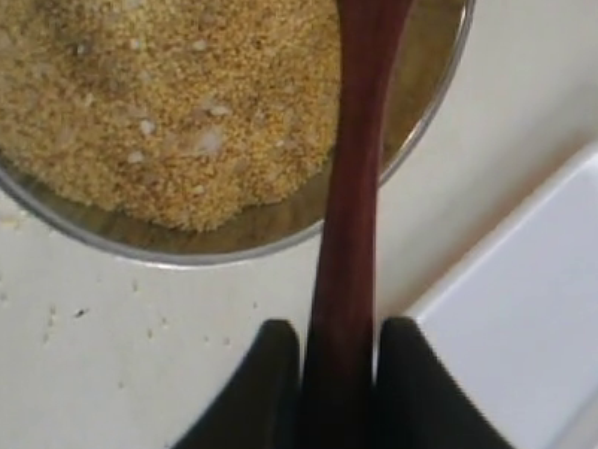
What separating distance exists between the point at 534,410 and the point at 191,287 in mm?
239

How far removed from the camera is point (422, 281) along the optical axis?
0.324m

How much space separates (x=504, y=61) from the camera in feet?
1.012

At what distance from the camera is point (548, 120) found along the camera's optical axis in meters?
0.338

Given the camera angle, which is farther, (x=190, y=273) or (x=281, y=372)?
(x=190, y=273)

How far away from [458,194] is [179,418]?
147 mm

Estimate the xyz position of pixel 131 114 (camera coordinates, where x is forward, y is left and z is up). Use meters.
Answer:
(0.177, 0.040, 0.026)

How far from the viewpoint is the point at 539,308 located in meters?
0.380

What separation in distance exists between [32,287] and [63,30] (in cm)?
9.0

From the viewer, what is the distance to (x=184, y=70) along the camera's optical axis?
0.183 metres

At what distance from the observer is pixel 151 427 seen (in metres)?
0.267

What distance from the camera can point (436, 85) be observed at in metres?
0.199

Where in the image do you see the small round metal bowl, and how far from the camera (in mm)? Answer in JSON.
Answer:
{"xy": [48, 217], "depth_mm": 153}

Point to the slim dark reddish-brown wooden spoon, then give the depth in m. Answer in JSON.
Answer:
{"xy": [352, 136], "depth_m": 0.111}

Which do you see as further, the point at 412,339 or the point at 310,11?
the point at 310,11

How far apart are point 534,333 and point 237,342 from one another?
0.599ft

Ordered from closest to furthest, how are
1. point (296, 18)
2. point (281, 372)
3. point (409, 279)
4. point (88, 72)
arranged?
point (281, 372), point (88, 72), point (296, 18), point (409, 279)

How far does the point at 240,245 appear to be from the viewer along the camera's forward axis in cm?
18.6

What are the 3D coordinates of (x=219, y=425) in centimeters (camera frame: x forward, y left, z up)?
(8.6, 0.9, -2.3)
